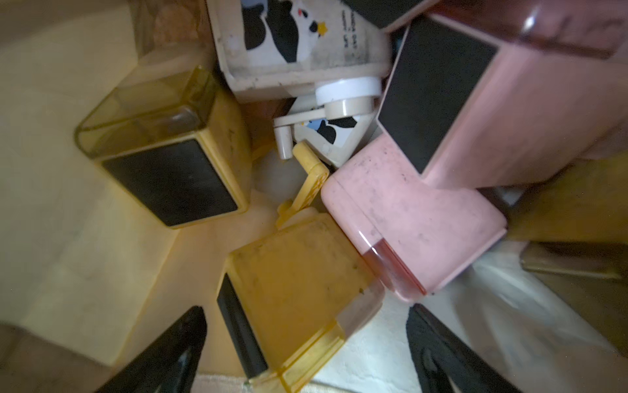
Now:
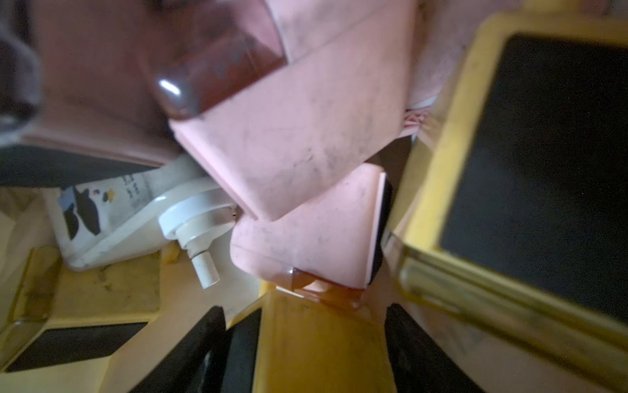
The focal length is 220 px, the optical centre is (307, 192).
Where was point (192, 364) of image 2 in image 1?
on the gripper
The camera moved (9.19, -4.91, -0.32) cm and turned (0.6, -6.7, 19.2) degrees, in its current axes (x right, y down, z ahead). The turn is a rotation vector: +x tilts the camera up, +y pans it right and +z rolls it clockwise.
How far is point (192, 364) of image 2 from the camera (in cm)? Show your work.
Match in image 1: it moves with the camera, so can't triangulate
Estimated depth ≈ 7.0 cm
